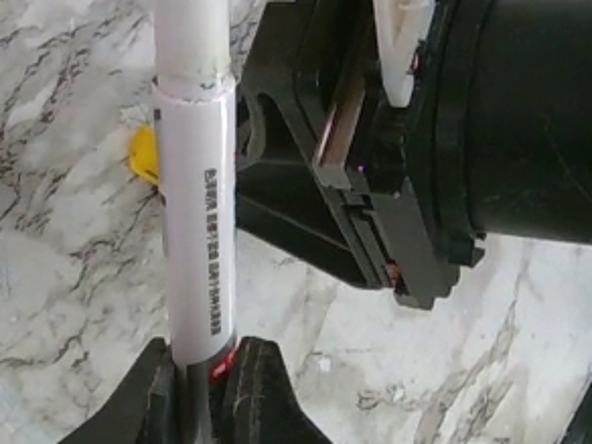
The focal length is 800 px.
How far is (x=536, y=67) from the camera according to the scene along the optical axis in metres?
0.168

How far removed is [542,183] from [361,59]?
0.154 feet

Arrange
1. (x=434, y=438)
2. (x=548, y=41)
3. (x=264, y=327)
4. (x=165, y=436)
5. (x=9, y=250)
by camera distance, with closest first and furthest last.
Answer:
(x=165, y=436) < (x=548, y=41) < (x=9, y=250) < (x=264, y=327) < (x=434, y=438)

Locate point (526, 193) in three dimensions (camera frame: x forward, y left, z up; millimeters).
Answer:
(174, -49, 6)

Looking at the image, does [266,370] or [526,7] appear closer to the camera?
[266,370]

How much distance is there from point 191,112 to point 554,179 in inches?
4.02

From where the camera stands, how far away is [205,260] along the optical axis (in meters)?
0.107

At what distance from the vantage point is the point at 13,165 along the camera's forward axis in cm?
23.7

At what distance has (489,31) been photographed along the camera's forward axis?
0.174 metres

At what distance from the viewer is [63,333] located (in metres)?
0.242

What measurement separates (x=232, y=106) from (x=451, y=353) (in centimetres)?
29.2

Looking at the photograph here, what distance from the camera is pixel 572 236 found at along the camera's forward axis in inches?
7.11

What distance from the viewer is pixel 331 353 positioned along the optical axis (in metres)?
0.317

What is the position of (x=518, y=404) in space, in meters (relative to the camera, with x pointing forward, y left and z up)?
(0.398, -0.110, -0.091)

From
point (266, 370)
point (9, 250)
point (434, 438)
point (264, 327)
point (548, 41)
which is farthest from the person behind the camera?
point (434, 438)

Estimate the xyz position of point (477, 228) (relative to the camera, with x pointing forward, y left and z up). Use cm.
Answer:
(19.0, -4.2, -0.2)

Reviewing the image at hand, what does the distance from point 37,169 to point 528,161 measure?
14.7cm

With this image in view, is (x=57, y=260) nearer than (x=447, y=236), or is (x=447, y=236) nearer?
(x=447, y=236)

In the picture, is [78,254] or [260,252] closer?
[78,254]

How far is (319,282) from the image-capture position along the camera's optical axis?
316mm

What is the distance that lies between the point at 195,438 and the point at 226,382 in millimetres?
10

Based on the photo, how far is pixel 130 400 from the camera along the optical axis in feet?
0.354

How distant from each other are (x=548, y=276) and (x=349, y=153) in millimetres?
298
